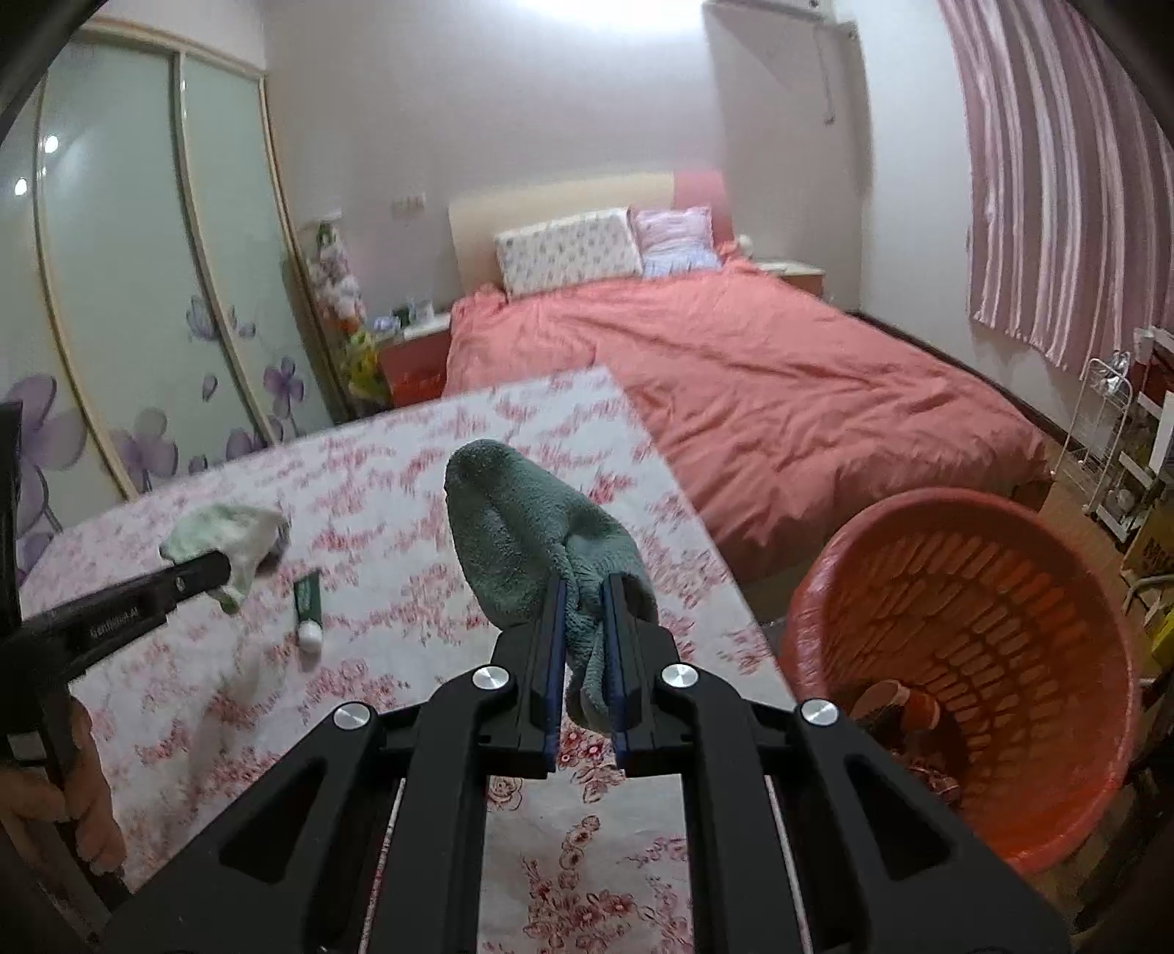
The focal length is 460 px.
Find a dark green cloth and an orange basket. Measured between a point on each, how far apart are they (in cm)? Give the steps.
Dark green cloth: at (523, 528), depth ≈ 12.4 cm
Orange basket: at (952, 594), depth ≈ 28.1 cm
Difference in the image plane ≈ 33.3 cm
Depth difference = 28.1 - 12.4 = 15.7 cm
Straight-line distance = √(difference in the image plane² + depth difference²) = √(33.3² + 15.7²) = 36.8 cm
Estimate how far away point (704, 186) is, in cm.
202.3
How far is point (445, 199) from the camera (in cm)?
191.0
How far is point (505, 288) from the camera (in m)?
1.959
